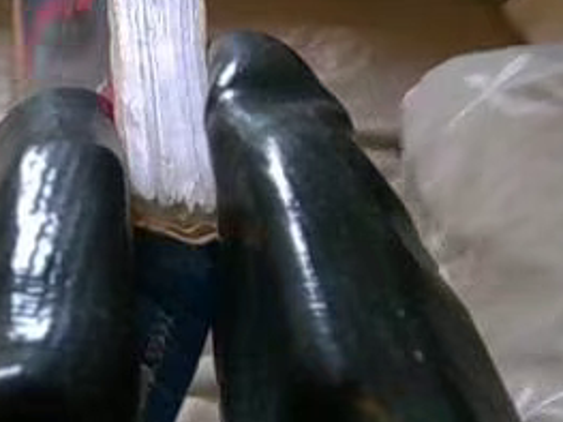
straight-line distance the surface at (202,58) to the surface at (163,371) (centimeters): 3.5
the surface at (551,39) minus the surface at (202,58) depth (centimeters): 69.7
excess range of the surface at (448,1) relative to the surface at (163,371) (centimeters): 77.9
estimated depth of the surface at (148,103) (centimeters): 8.7
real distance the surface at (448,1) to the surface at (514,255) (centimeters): 41.6
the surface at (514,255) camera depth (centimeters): 51.6
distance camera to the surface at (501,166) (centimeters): 55.4
